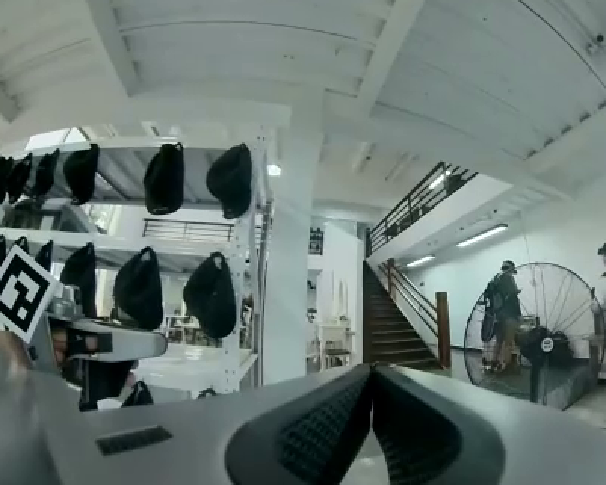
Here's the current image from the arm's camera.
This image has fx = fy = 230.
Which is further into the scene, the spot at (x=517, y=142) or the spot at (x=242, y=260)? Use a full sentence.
Of the pair the spot at (x=517, y=142) and the spot at (x=242, y=260), the one farther out is the spot at (x=517, y=142).
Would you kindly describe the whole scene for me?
This is a bright indoor space with white walls, a white beamed ceiling and a staircase leading to an upper level with railings. Rows of dark items hang from white shelving on the left, and a person stands near a large round piece of equipment on the right. The dark jaws of a gripper are visible at the bottom.
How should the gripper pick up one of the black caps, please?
Pinch the cap gently by its edge and lift it slowly, so the soft shape isn't crushed.
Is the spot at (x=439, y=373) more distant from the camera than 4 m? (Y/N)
N
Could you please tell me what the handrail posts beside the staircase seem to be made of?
The posts beside the staircase appear to be made of brown wood.
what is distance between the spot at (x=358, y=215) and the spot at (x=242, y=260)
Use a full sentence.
Measured in 3D, the distance from the spot at (x=358, y=215) to the spot at (x=242, y=260) is 7.97 m.
